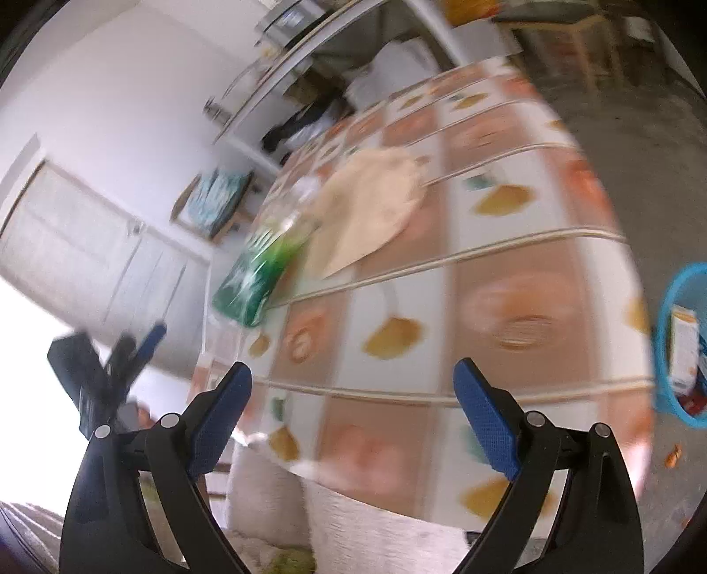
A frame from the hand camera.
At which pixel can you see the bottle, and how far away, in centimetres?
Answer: (261,265), 32.2 cm
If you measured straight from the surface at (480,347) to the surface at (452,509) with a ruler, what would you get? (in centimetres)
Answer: 9.8 cm
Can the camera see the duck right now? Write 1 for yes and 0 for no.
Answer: 0
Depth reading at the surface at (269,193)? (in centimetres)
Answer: 64.9 cm
